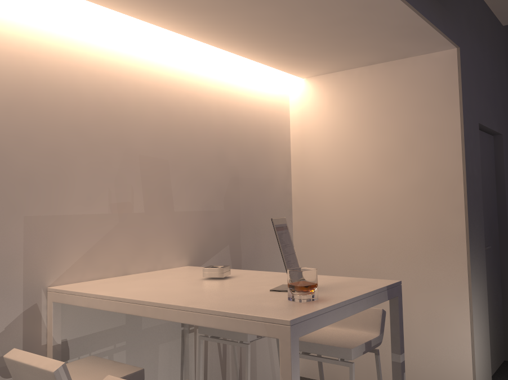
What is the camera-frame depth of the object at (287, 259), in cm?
234.4
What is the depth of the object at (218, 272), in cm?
275.4
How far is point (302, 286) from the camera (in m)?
2.00
